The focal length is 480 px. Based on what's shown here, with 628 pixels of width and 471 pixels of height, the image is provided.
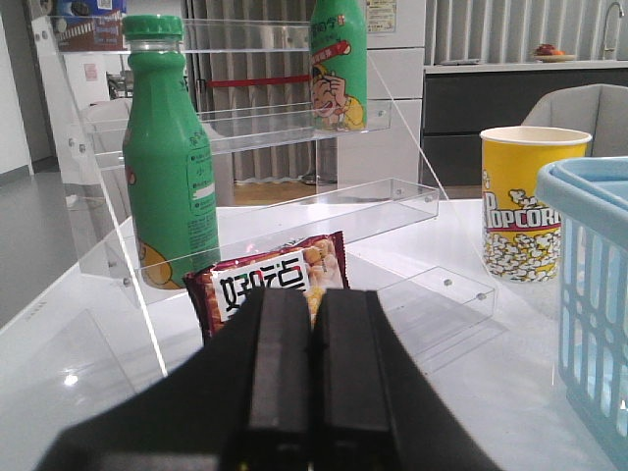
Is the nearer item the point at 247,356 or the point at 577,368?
the point at 247,356

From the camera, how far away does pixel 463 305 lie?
549 millimetres

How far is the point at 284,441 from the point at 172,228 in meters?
0.317

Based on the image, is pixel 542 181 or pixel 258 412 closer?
pixel 258 412

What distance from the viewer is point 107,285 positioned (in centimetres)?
62.9

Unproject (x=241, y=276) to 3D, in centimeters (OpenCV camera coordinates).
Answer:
(-5.5, 4.7, 36.0)

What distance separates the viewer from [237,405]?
0.231 feet

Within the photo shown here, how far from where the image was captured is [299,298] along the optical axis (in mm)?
110

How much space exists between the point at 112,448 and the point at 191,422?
0.41 inches

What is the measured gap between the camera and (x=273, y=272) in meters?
0.375

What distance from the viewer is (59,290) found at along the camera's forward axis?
2.013 ft

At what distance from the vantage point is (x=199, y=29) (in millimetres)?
487

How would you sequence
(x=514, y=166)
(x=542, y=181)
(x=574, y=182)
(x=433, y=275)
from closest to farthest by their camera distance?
(x=574, y=182) → (x=542, y=181) → (x=514, y=166) → (x=433, y=275)

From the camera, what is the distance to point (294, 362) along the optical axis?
86 millimetres

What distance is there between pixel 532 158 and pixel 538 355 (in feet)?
0.704

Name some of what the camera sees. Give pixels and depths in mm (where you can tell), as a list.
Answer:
- basket (594,285): 331 mm
- popcorn cup (520,206): 562 mm
- green bottle (168,167): 355 mm
- maroon-edged cracker packet (270,280)

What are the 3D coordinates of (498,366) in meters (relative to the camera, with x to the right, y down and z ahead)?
(0.168, 0.139, 0.442)
